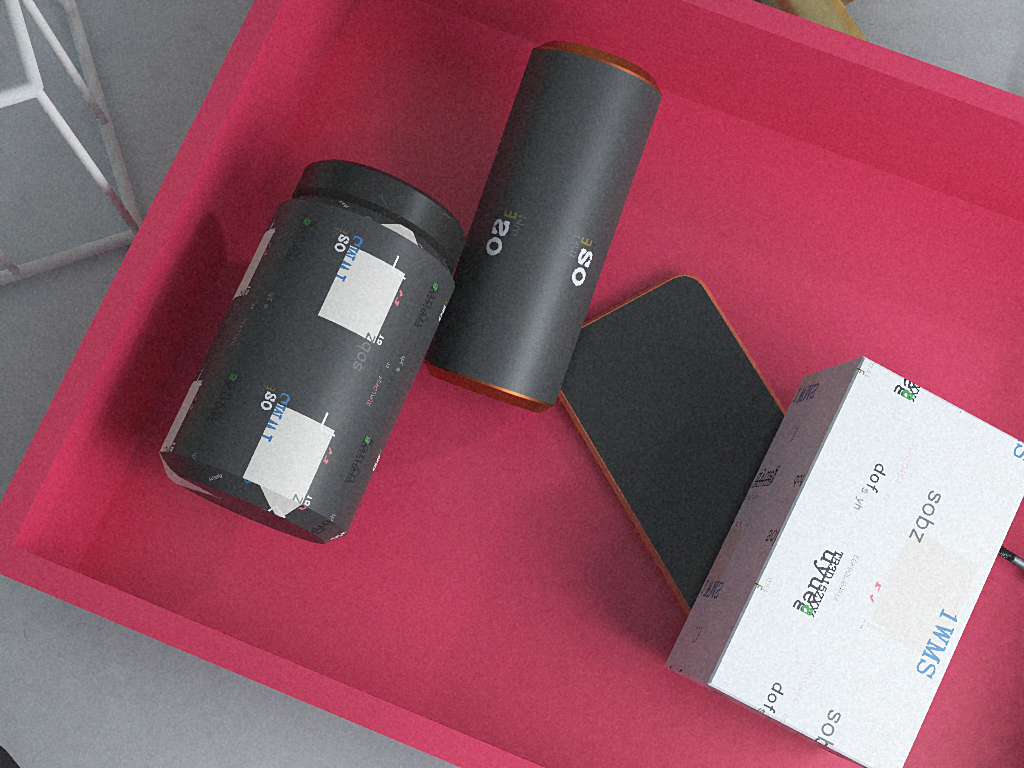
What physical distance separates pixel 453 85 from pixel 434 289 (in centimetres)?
13.7

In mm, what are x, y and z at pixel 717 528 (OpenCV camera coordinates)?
(80, 56, 527)

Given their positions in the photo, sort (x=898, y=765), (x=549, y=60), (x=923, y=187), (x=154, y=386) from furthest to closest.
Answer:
(x=923, y=187) > (x=154, y=386) > (x=549, y=60) > (x=898, y=765)

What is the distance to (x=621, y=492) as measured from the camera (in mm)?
530

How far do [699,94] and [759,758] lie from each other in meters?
0.272

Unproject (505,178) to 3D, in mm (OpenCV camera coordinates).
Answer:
(-2, -76, 503)

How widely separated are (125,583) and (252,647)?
100mm

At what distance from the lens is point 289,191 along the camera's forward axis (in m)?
0.570

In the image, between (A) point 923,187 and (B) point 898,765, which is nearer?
(B) point 898,765

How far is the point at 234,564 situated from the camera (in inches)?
20.85

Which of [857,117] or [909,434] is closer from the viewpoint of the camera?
[909,434]

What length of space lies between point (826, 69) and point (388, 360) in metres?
0.204

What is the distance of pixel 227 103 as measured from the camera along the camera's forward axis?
0.501m

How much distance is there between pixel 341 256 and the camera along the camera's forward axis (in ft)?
1.527

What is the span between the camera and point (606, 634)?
0.524m

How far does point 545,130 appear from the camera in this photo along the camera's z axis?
0.497 meters

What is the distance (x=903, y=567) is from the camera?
0.458 metres
